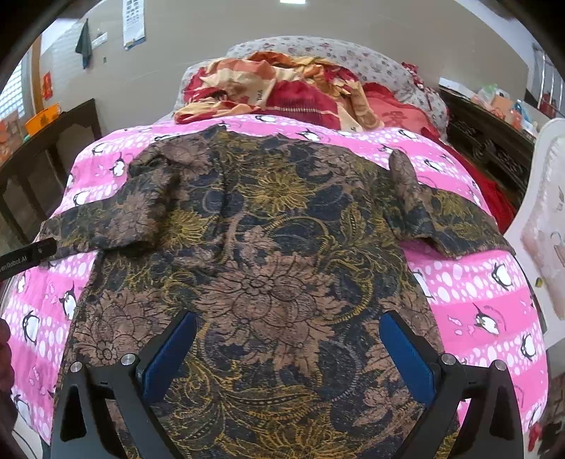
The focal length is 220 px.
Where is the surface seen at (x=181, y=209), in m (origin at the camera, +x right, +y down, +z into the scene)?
(-0.151, -0.060, 0.292)

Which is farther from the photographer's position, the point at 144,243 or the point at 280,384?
the point at 144,243

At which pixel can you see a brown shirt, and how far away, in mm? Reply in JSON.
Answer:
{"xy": [268, 268], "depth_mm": 238}

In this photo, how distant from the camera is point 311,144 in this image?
373 millimetres

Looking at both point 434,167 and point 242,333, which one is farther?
point 434,167

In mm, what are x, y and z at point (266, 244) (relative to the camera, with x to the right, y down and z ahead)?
(-21, -7, 258)

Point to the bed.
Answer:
[487,303]

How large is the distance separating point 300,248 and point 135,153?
36.6 centimetres

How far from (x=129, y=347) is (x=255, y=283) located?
156mm

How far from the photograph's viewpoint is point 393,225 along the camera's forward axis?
278 millimetres

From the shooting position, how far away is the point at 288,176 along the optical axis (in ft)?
1.020

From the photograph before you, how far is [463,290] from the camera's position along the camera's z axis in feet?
0.753

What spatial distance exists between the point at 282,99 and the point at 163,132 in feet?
1.530

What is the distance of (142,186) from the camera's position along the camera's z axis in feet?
0.899

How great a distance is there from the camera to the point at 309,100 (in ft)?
2.107

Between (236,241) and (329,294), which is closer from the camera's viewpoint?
(329,294)

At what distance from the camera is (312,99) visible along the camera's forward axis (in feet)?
2.098

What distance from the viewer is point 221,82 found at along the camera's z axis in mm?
540

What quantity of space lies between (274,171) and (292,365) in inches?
10.17
